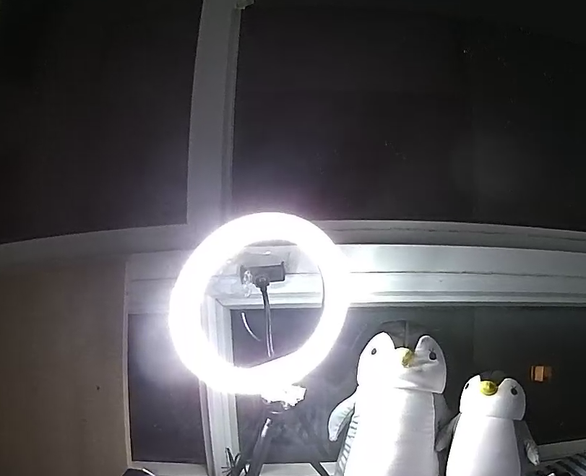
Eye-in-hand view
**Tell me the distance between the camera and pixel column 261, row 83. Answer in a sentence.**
It's 0.824 m away.

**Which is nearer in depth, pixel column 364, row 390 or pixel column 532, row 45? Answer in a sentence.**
I'd say pixel column 364, row 390.

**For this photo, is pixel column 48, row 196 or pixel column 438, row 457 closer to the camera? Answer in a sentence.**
Pixel column 438, row 457 is nearer the lens.

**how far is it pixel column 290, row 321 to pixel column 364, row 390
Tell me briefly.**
Looks like 0.167 m.

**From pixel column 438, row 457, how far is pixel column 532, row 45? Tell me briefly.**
approx 0.876 m

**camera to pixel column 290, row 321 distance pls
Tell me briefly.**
Roughly 0.733 m.

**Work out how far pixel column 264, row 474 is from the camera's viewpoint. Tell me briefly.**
Somewhere near 0.726 m.

